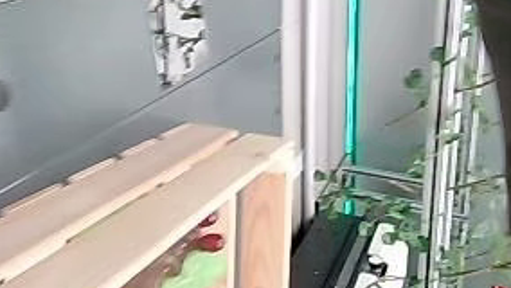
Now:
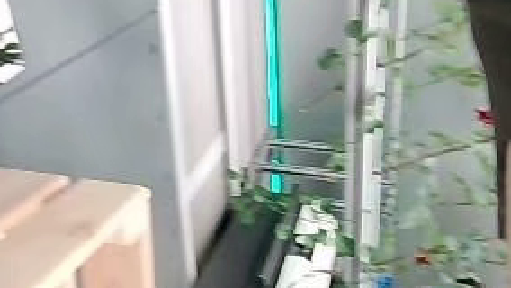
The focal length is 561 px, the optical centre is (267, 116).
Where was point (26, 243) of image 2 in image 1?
[222, 162]
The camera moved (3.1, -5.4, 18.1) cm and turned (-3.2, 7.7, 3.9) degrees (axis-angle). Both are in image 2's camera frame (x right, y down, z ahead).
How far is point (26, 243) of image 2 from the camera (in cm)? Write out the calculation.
In image 1: (222, 162)
Lens distortion: small
Corrected for the turn = (222, 162) rotated by (3.2, -7.7, -3.9) degrees = (147, 137)
Parallax in x = 147 - 26 = 121 px
Pixels from centre = 147 - 267 = -120 px
Depth = (focal length * move right - pixels from centre * move ahead) / parallax = (561 * 3.1 - (-120) * 18.1) / 121 = (1739.1 - (-2172)) / 121 = 3911.1 / 121 = 32.3 cm
